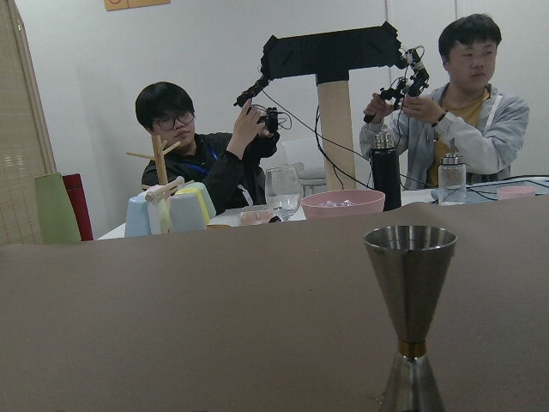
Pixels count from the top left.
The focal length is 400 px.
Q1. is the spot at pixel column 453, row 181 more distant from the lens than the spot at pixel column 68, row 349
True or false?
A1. true

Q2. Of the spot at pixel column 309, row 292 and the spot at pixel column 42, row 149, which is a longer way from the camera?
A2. the spot at pixel column 42, row 149

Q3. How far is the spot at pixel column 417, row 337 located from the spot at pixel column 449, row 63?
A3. around 1.484 m

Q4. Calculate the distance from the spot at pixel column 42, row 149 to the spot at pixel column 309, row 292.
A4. around 1.762 m

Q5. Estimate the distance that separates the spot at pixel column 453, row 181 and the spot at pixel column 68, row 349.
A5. around 0.844 m

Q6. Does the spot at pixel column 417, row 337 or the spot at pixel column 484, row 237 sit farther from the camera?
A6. the spot at pixel column 484, row 237

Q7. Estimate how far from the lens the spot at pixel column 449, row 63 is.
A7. around 1.453 m

